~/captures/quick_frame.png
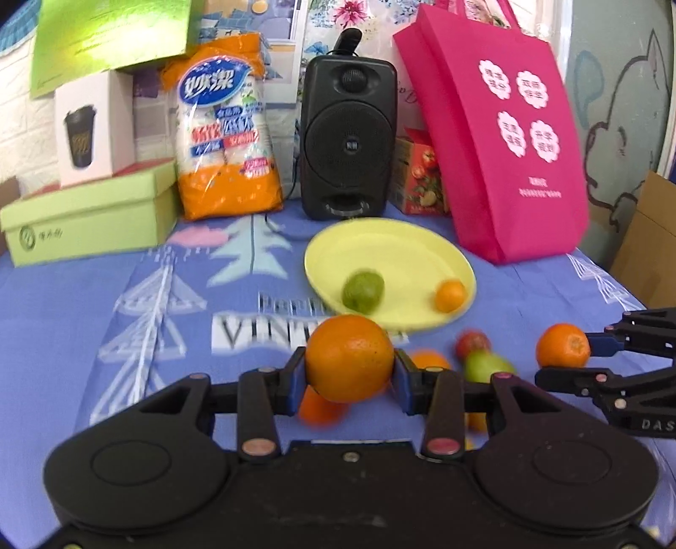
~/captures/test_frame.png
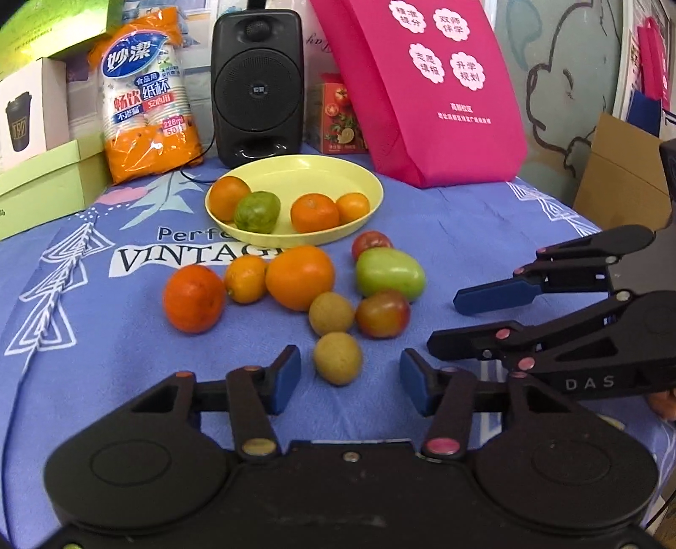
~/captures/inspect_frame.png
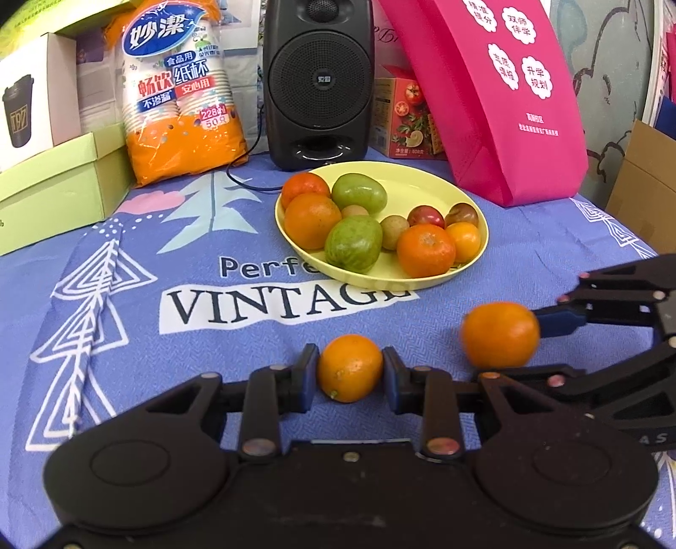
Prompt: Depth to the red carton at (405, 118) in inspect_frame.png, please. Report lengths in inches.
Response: 14

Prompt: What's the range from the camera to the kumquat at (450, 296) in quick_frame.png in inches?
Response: 11

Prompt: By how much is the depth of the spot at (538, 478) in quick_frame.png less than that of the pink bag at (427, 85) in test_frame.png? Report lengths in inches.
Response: 13

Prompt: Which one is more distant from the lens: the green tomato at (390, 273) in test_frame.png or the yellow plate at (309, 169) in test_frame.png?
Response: yellow plate

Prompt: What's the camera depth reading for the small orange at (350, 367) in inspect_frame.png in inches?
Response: 5

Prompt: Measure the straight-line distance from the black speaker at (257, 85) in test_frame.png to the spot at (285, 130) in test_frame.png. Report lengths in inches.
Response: 3

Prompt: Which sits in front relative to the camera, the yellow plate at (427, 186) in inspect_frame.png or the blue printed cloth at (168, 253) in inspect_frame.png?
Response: blue printed cloth

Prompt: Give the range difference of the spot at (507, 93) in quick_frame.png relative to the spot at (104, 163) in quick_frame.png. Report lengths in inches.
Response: 4

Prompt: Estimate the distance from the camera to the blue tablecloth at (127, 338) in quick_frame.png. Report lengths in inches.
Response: 9

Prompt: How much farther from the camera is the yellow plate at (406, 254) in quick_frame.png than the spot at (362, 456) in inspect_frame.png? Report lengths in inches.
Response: 13

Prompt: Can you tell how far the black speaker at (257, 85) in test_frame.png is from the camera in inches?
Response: 13

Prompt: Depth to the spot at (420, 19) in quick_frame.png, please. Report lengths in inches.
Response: 14

